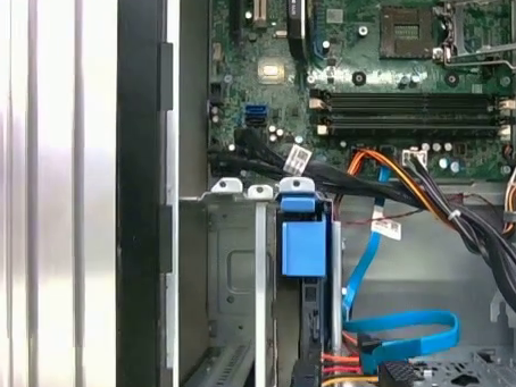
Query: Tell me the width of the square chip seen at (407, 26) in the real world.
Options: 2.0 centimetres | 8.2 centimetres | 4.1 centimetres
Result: 4.1 centimetres
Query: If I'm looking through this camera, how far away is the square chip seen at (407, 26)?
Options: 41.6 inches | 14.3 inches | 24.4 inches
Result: 14.3 inches
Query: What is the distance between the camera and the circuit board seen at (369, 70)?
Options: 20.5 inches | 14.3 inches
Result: 14.3 inches
